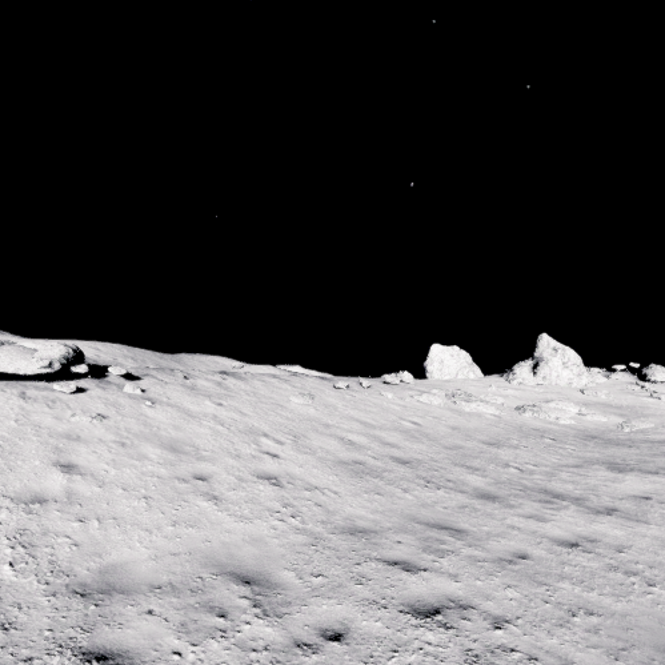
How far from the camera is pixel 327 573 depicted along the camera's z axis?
6136 mm

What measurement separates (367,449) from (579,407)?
38.4 ft

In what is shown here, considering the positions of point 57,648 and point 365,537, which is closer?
point 57,648

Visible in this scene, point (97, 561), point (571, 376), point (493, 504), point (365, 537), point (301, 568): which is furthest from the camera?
point (571, 376)

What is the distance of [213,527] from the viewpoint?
6.88m

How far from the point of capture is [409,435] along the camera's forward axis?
44.9 feet

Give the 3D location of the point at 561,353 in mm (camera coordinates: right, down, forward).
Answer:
(11743, 1133, 22423)

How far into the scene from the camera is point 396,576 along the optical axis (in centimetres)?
632

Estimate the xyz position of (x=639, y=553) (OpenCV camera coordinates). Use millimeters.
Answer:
(5559, 4038, 8094)

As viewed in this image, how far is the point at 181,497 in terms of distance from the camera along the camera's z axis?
744 cm

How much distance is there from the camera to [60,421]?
29.4ft

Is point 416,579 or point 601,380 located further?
point 601,380

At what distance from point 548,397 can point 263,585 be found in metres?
18.2

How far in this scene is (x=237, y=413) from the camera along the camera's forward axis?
40.1ft

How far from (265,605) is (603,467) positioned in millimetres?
11627

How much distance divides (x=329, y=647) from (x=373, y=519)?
3579 mm

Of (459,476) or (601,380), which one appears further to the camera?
(601,380)

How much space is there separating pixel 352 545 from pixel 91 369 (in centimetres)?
1055

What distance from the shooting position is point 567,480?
38.9ft

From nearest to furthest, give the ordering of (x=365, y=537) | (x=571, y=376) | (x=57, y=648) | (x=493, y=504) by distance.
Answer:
(x=57, y=648) < (x=365, y=537) < (x=493, y=504) < (x=571, y=376)

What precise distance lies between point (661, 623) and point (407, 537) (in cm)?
354

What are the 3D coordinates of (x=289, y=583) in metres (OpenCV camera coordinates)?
(-0.58, 3.36, 5.79)

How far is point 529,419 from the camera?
17304 mm
